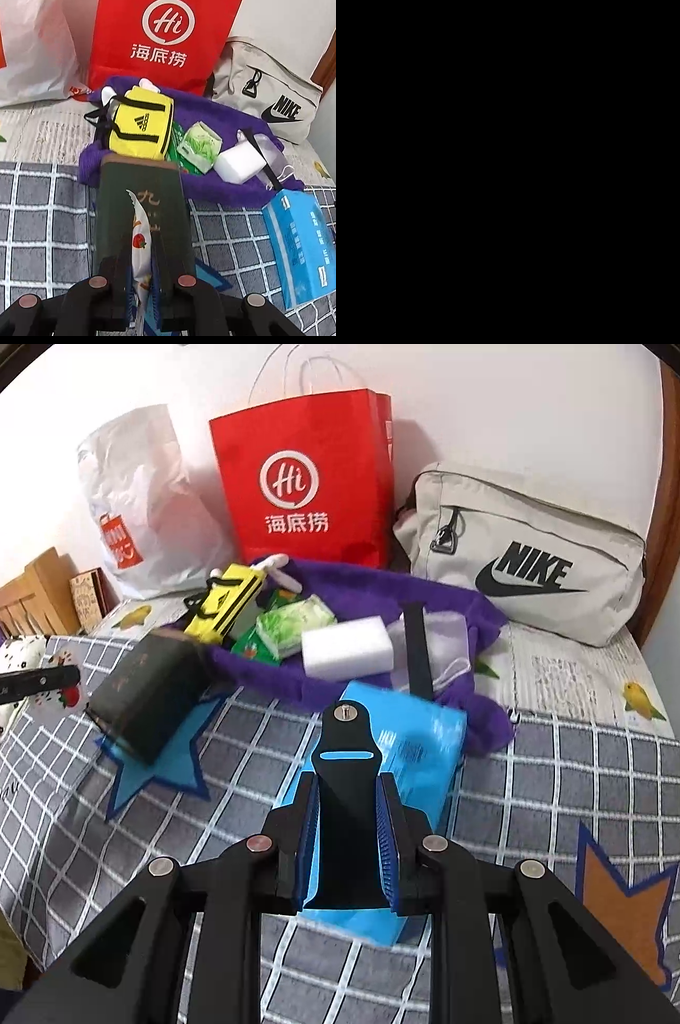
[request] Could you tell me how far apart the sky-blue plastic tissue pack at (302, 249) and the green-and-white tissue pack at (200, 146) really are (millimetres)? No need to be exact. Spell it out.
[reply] one hundred ninety-three millimetres
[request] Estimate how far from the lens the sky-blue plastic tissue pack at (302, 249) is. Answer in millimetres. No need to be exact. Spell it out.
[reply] two hundred twenty-seven millimetres
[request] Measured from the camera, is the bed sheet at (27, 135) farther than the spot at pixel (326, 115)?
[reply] no
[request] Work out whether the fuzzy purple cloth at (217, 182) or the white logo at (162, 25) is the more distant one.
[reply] the white logo
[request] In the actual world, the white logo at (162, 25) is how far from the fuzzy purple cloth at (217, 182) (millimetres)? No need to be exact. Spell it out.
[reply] two hundred fifty-nine millimetres
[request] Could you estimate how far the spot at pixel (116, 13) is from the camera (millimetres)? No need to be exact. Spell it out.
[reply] two hundred eighty-two millimetres
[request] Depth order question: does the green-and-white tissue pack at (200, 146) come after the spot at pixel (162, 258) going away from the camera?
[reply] yes
